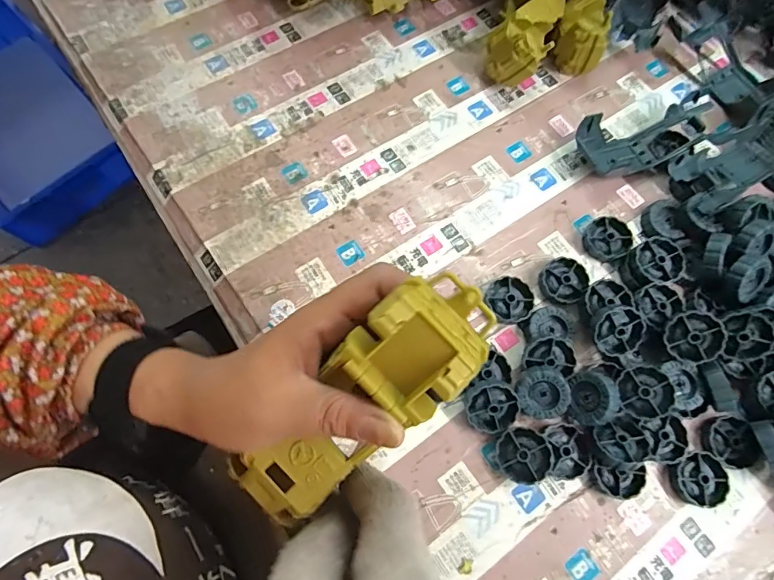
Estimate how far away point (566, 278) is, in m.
0.370
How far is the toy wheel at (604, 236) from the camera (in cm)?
39.1
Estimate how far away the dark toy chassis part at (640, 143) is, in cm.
41.6
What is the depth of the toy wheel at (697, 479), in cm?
33.9
